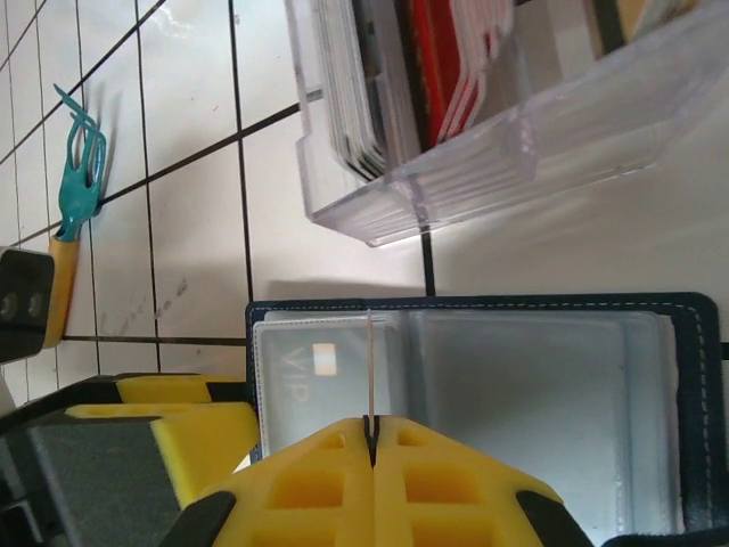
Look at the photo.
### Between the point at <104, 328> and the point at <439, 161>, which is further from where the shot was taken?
That would be the point at <104, 328>.

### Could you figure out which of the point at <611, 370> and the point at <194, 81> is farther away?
That would be the point at <194, 81>.

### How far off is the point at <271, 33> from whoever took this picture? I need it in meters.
0.200 m.

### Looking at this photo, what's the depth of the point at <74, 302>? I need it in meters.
Roughly 0.370 m from the viewpoint.

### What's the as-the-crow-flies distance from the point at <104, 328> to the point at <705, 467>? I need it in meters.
About 0.355 m apart.

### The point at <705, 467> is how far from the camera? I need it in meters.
0.103 m from the camera.

